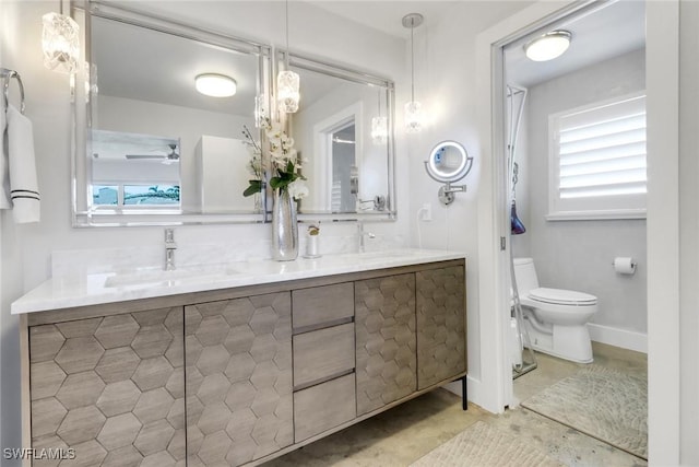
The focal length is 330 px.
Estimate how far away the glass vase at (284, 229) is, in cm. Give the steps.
Endpoints: (285, 189), (284, 261)
True size: about 37.9 cm
Size in pixels = sqrt((285 - 284)^2 + (261 - 189)^2) = 72 px
Distance from the camera = focal length * true size / size in pixels = 330 * 37.9 / 72 = 173.7 cm
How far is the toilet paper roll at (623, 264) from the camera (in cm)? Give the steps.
Endpoints: (613, 265), (636, 265)
True size: about 18.4 cm
Size in pixels = 636 - 613 = 23 px
Distance from the camera = focal length * true size / size in pixels = 330 * 18.4 / 23 = 264.0 cm
